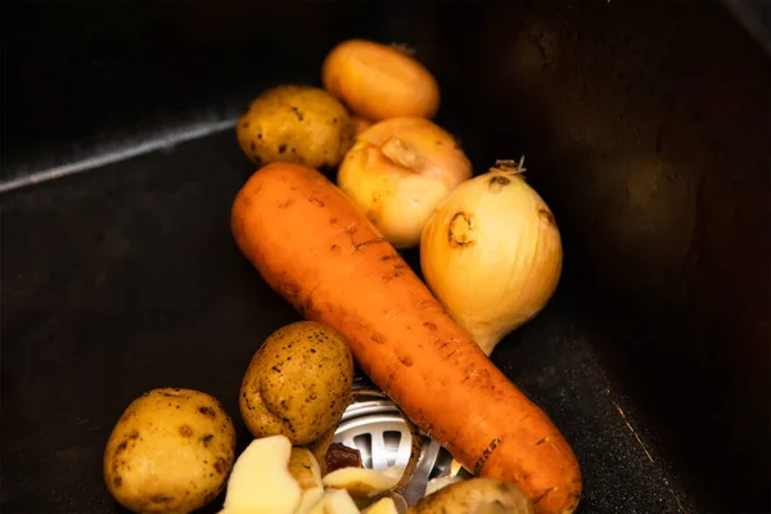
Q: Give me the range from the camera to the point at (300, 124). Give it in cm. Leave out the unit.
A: 67.6
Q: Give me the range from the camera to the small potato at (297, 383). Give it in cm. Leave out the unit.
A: 57.2
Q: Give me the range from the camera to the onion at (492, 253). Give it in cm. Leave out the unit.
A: 61.5
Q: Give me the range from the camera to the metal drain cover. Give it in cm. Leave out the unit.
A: 62.9
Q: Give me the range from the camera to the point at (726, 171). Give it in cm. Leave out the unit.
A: 55.9
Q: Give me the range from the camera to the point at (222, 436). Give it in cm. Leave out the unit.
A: 57.9
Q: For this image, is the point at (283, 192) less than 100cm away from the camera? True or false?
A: true
